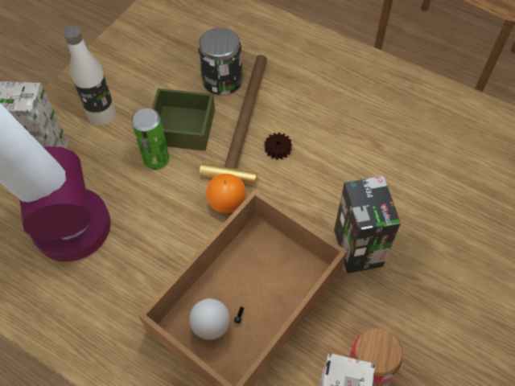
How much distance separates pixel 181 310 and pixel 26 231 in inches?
11.42

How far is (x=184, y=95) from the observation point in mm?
1228

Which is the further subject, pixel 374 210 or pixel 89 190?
pixel 89 190

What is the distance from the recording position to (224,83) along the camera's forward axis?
1.247 m

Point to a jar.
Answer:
(379, 353)

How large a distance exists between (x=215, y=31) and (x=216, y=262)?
480mm

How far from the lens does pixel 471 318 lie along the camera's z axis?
101.7 centimetres

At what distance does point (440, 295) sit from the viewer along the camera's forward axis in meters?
1.040

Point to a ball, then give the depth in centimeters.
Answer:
(209, 319), 95.1 centimeters

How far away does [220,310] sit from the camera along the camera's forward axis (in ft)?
3.161

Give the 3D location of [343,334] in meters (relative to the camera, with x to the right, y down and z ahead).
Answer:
(0.145, 0.239, 1.005)

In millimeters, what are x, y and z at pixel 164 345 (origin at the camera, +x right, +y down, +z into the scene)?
(-156, 255, 992)

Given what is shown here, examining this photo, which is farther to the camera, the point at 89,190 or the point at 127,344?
the point at 89,190

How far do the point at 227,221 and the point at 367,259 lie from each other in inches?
9.90

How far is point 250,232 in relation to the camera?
110.6cm

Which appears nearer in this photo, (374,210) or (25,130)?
(25,130)

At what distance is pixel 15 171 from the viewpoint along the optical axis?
87.3 cm

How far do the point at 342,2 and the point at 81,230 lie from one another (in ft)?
5.592

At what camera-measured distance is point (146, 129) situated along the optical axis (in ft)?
3.517
